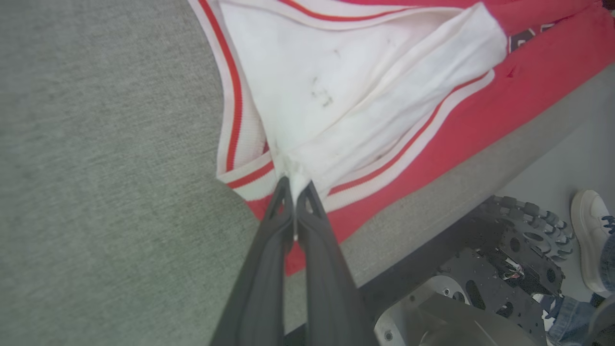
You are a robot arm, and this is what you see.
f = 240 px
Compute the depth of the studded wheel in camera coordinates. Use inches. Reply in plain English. In camera coordinates, the studded wheel has a depth of 15.5 inches.
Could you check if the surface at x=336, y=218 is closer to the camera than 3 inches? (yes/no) no
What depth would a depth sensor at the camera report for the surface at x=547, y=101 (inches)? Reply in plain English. The estimated depth of the surface at x=547, y=101 from the camera is 6.9 inches.
